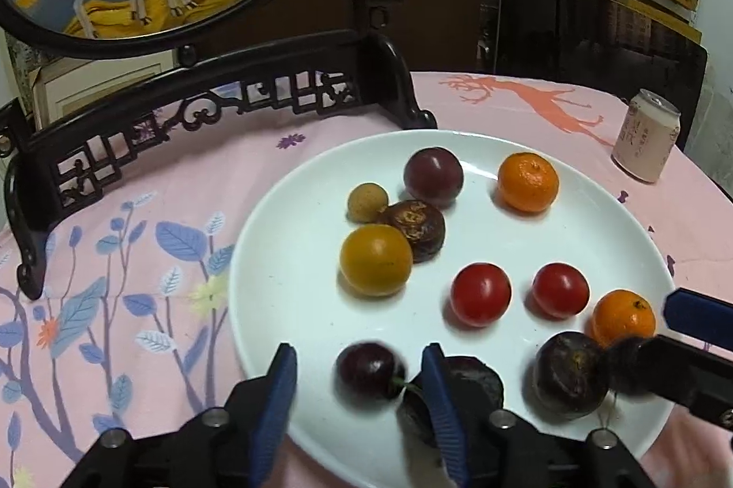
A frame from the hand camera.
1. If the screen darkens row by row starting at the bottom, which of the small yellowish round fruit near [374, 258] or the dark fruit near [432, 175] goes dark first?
the small yellowish round fruit
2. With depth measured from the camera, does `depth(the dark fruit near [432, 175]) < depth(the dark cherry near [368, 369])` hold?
no
